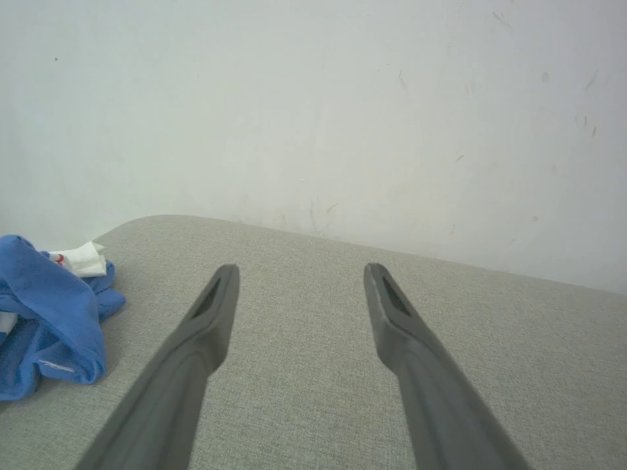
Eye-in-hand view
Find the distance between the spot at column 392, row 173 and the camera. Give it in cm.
55.8 centimetres
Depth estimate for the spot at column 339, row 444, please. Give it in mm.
216 millimetres
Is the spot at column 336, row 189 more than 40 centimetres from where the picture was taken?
Yes
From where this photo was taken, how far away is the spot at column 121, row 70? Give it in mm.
561 millimetres
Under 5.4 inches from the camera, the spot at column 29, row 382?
No
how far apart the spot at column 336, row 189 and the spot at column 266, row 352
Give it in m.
0.376 metres
